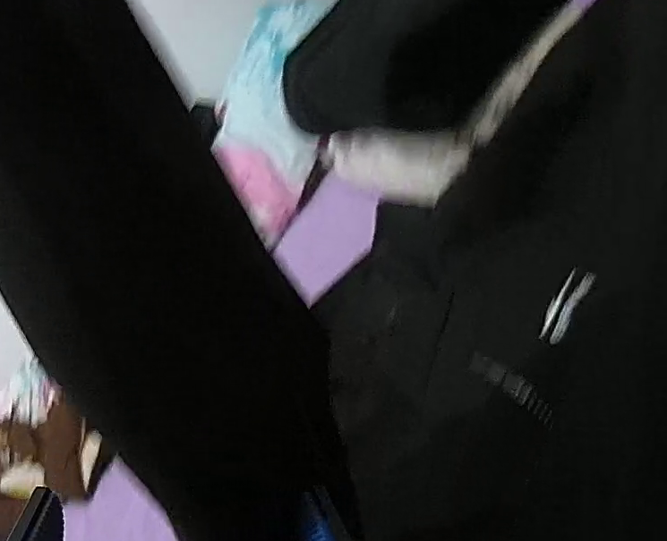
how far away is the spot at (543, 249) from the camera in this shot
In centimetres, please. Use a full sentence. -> From the lens, the spot at (543, 249) is about 38.4 cm away.
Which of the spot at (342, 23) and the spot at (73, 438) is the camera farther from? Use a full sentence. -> From the camera's viewpoint, the farther of the spot at (342, 23) and the spot at (73, 438) is the spot at (73, 438).
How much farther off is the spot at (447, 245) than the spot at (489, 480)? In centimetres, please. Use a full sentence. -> From the camera, the spot at (447, 245) is more distant than the spot at (489, 480) by 14.8 cm.
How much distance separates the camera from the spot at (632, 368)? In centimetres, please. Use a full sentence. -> The camera is separated from the spot at (632, 368) by 27.1 cm.
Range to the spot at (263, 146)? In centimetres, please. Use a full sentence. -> The distance from the camera to the spot at (263, 146) is 97.1 cm.
